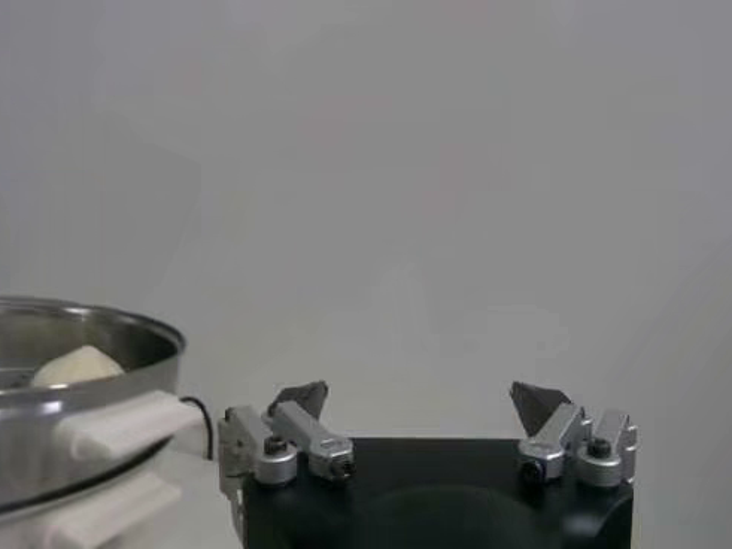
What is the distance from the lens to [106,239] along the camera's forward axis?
2.469ft

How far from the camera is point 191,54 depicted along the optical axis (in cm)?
70.0

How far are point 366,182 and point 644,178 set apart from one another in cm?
31.5

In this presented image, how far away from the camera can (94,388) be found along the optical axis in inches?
12.50

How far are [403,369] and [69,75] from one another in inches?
26.79

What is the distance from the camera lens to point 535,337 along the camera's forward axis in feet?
1.766

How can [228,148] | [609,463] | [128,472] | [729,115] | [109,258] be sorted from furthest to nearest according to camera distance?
[109,258] > [228,148] > [729,115] > [128,472] > [609,463]

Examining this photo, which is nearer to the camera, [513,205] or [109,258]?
[513,205]

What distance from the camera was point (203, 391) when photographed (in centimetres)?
69.8

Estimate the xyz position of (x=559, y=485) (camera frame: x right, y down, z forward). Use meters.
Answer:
(0.057, 0.062, 0.139)

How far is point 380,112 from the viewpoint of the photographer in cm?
60.3

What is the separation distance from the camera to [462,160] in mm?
566

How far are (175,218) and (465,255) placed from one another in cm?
41.6

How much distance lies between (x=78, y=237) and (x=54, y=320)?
0.965 ft

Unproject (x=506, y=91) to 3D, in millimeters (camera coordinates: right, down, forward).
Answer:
(161, -209, 548)

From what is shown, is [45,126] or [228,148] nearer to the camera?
[228,148]

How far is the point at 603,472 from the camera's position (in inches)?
5.45
